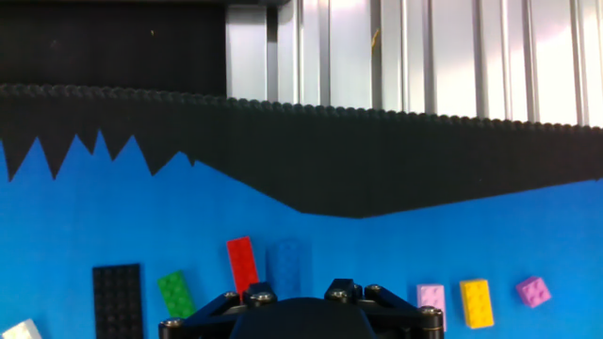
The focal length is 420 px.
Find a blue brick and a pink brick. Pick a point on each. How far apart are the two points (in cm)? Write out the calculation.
Blue brick: at (284, 268), depth ≈ 30.9 cm
Pink brick: at (532, 290), depth ≈ 30.8 cm
Gap in the image plane ≈ 18.0 cm
Depth gap = 30.9 − 30.8 = 0.1 cm
Total distance = √(gap in the image plane² + depth gap²) = √(18.0² + 0.1²) = 18.0 cm
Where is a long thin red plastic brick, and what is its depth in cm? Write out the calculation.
Location: (239, 245)
Edge pixels: (232, 268), (254, 263)
Span in pixels = √((254 − 232)² + (268 − 263)²) = 23 px
Physical span ≈ 1.6 cm
Distance = focal length × physical span ÷ span in pixels = 420 × 1.6 ÷ 23 = 29.2 cm
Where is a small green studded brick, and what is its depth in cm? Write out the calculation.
Location: (172, 283)
Edge pixels: (164, 300), (188, 291)
Span in pixels = √((188 − 164)² + (300 − 291)²) = 26 px
Physical span ≈ 1.7 cm
Distance = focal length × physical span ÷ span in pixels = 420 × 1.7 ÷ 26 = 27.5 cm
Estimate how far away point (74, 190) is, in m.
0.31
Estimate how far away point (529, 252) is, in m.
0.32
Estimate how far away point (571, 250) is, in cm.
32.3
